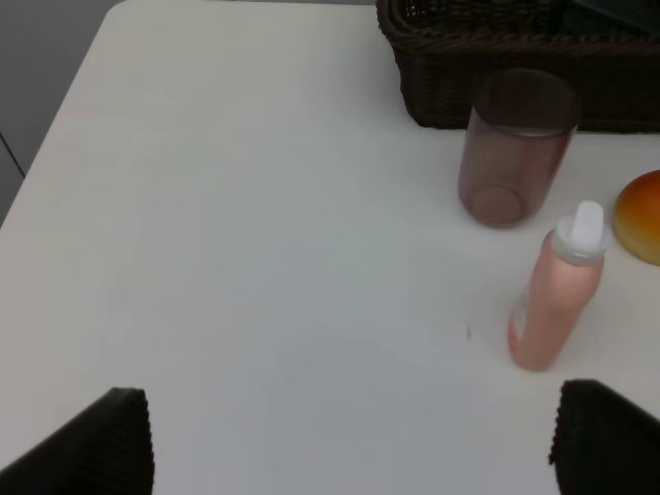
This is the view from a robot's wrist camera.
**Question:** how far between the pink bottle near x=557, y=294 and the point at x=306, y=448
Answer in a sentence.
**Answer:** The point at x=306, y=448 lies at a distance from the pink bottle near x=557, y=294 of about 6.7 in.

**Question:** Ranking the point at x=506, y=195 and the point at x=306, y=448 by distance from the camera, which comes out farther? Answer in a sentence.
**Answer:** Of the point at x=506, y=195 and the point at x=306, y=448, the camera is farther from the point at x=506, y=195.

**Question:** Depth of the pink bottle near x=557, y=294 from the viewer? Answer in a sentence.
**Answer:** The depth at the pink bottle near x=557, y=294 is 13.2 in.

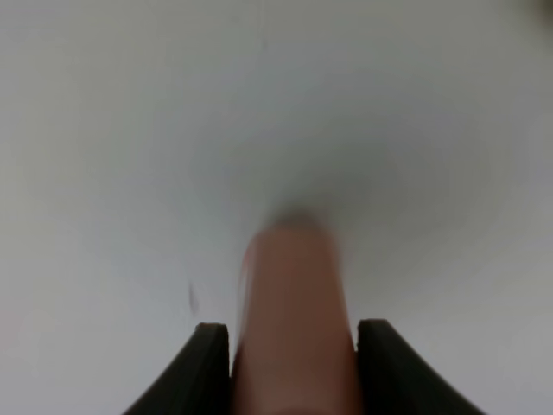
**Question:** how far between the point at x=508, y=118 and the point at x=339, y=17
Answer in a sentence.
**Answer:** The point at x=339, y=17 lies at a distance from the point at x=508, y=118 of about 2.4 in.

**Question:** Ranking the point at x=339, y=17 and the point at x=167, y=162 by distance from the camera, which comes out farther? Answer in a sentence.
**Answer:** Of the point at x=339, y=17 and the point at x=167, y=162, the camera is farther from the point at x=167, y=162.

**Question:** Depth of the point at x=149, y=233 from the viewer? Answer in a sentence.
**Answer:** The depth at the point at x=149, y=233 is 7.8 in.

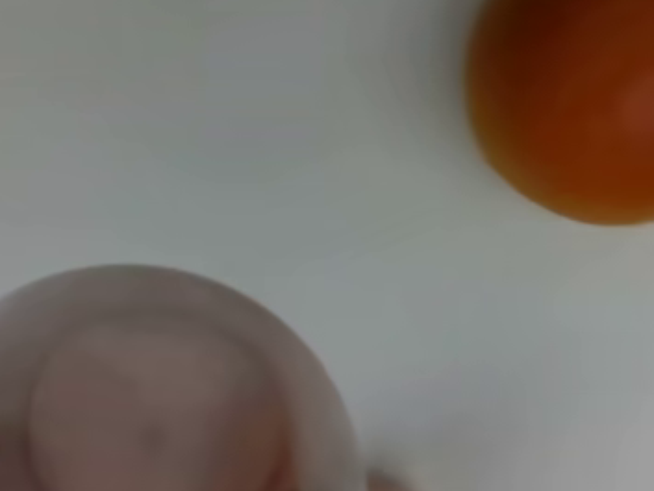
**Question:** how far between the red-yellow peach-like fruit near x=630, y=62 and the point at x=636, y=369
Answer in a sentence.
**Answer:** The point at x=636, y=369 lies at a distance from the red-yellow peach-like fruit near x=630, y=62 of about 3.9 in.

**Question:** Ranking the red-yellow peach-like fruit near x=630, y=62 and the point at x=636, y=369 by distance from the camera, which comes out farther? Answer in a sentence.
**Answer:** Of the red-yellow peach-like fruit near x=630, y=62 and the point at x=636, y=369, the camera is farther from the point at x=636, y=369.

**Question:** Depth of the point at x=525, y=364 from the viewer? Answer in a sentence.
**Answer:** The depth at the point at x=525, y=364 is 11.5 in.

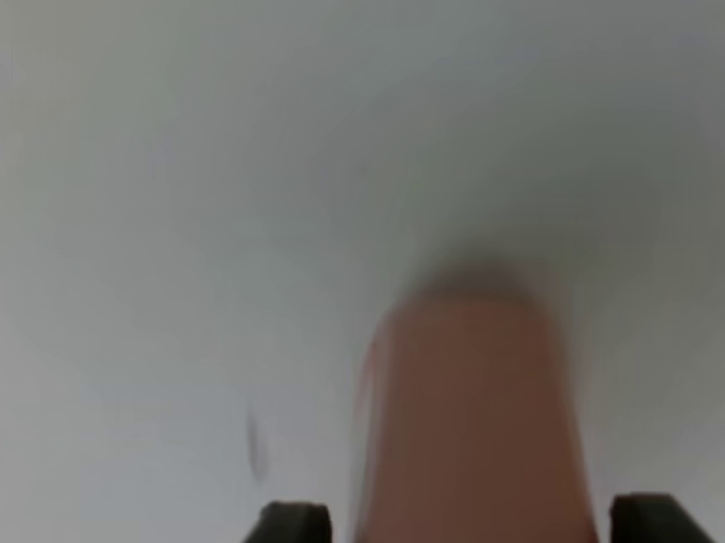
**Question:** how far between the white desk near x=397, y=34 and the point at x=227, y=134
Answer in a sentence.
**Answer:** The point at x=227, y=134 lies at a distance from the white desk near x=397, y=34 of about 1.3 in.

**Question:** Depth of the white desk near x=397, y=34 from the viewer? Answer in a sentence.
**Answer:** The depth at the white desk near x=397, y=34 is 6.7 in.

